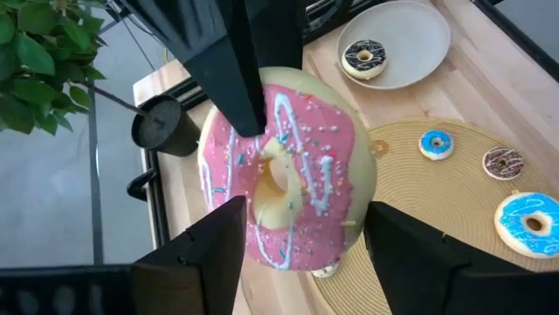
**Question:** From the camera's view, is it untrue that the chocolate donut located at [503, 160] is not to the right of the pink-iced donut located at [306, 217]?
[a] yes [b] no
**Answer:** [a]

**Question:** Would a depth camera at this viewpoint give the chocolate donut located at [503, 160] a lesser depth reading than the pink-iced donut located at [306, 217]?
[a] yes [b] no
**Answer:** [b]

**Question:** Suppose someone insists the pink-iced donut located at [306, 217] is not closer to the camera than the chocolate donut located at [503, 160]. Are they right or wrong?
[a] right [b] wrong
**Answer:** [b]

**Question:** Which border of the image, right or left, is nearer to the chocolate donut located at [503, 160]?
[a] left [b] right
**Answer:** [b]

